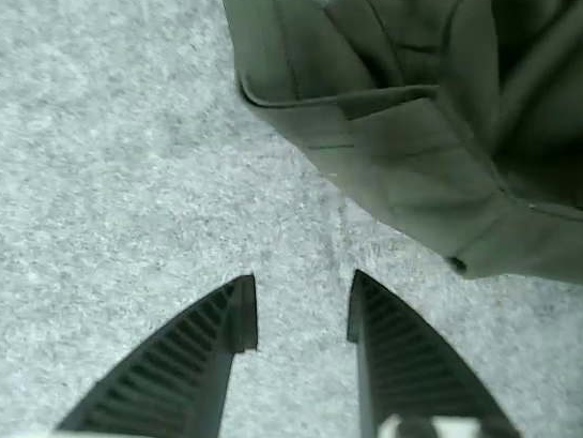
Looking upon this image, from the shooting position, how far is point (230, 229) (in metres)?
0.21

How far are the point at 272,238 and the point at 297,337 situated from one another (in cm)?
5.1

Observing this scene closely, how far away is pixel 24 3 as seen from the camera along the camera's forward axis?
186 millimetres

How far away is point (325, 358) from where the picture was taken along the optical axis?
0.752ft

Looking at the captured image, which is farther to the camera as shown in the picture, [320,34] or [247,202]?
[247,202]

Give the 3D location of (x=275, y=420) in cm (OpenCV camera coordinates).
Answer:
(-0.8, 10.0, 24.3)

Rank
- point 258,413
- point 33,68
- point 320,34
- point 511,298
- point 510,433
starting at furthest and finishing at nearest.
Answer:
point 258,413 > point 511,298 > point 33,68 > point 320,34 > point 510,433

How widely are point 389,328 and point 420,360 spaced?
13 millimetres

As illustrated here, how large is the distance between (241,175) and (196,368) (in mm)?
116

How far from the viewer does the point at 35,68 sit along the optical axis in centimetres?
19.3

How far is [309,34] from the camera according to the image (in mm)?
173

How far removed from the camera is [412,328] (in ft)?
0.36

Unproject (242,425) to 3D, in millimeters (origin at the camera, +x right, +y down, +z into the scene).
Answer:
(-25, 103, 245)

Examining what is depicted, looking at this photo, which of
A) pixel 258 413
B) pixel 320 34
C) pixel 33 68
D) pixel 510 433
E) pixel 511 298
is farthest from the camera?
pixel 258 413

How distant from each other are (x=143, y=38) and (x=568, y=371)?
0.766ft

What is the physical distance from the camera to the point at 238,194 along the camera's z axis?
20.5 centimetres

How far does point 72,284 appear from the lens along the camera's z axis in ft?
0.74

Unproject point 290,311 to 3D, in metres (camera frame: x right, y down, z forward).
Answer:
(-0.001, 0.042, 0.222)

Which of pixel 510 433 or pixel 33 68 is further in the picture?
pixel 33 68

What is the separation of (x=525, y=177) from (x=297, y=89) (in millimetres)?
90

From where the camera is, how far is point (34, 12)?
18.6 centimetres

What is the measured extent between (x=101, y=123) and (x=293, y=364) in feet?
0.46

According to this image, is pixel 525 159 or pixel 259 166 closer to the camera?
pixel 525 159
